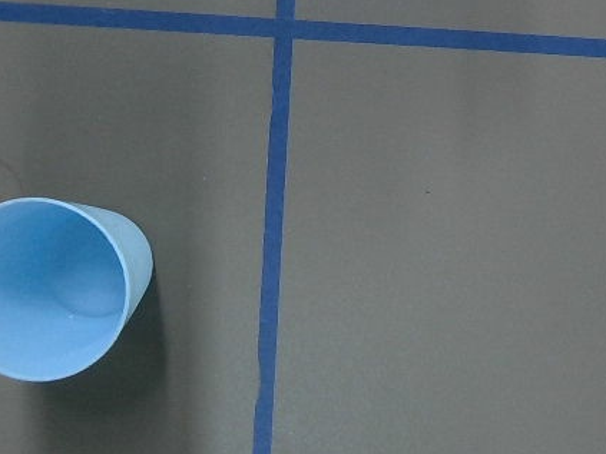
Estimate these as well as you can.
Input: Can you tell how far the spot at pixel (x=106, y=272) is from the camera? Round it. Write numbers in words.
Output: Thirty-six centimetres
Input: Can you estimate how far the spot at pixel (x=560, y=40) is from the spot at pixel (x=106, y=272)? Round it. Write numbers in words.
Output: Twenty-eight centimetres
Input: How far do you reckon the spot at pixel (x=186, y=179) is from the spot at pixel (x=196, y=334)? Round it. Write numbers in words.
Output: Eight centimetres
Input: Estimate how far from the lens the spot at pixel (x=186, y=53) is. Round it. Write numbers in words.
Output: Thirty-five centimetres
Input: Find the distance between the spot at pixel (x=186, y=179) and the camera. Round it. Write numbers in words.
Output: Thirty-six centimetres
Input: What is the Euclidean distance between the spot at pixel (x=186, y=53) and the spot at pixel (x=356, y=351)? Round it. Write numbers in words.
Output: Nineteen centimetres
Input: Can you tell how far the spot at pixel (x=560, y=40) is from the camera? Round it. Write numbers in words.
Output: Thirty-five centimetres
